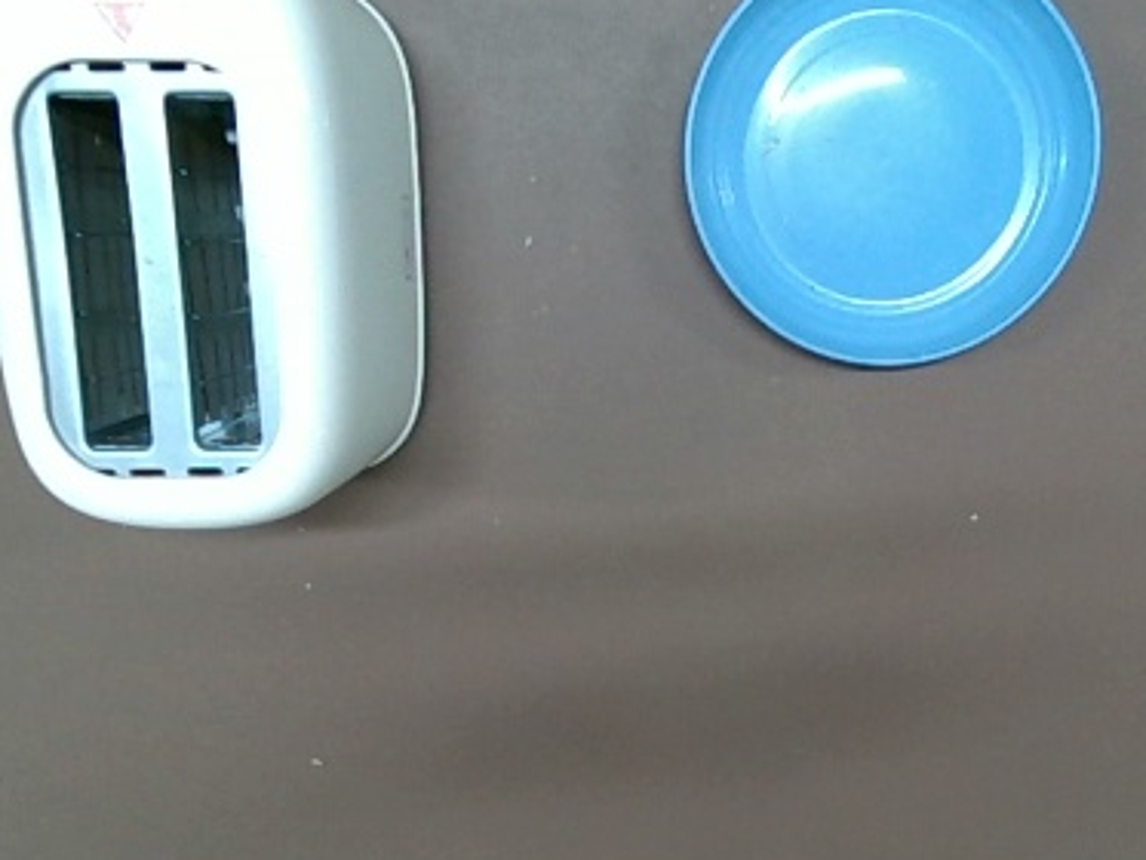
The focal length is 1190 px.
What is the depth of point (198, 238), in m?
0.45
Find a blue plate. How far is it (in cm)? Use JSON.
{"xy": [895, 124], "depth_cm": 57.7}
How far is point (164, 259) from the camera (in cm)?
43.6
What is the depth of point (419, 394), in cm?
60.1
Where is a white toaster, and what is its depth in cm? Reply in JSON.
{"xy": [198, 308], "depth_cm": 45.9}
